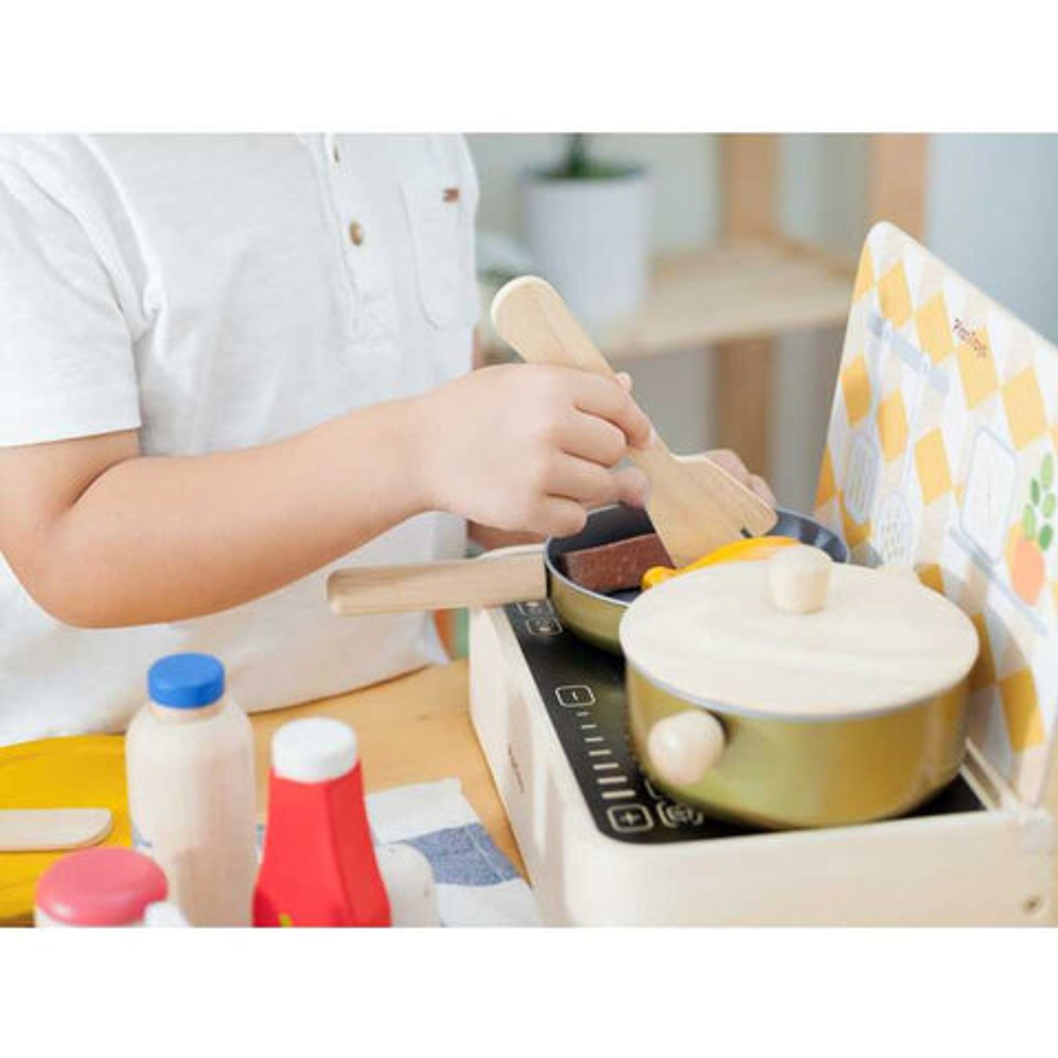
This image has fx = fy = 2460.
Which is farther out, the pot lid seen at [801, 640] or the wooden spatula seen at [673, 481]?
The wooden spatula is further.
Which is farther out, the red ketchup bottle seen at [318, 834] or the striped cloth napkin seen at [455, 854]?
The striped cloth napkin is further.
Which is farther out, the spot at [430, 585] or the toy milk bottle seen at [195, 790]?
The spot at [430, 585] is further.
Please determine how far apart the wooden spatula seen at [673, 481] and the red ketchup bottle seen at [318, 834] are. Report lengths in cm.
roughly 26.6 centimeters
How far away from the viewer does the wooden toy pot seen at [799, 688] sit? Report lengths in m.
Estimated at 0.812 meters.
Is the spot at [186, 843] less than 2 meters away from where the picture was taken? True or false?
True
